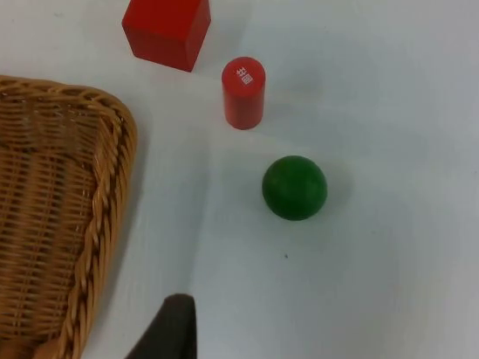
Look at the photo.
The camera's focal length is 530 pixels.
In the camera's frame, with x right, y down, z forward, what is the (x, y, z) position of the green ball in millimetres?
(49, -4, 348)
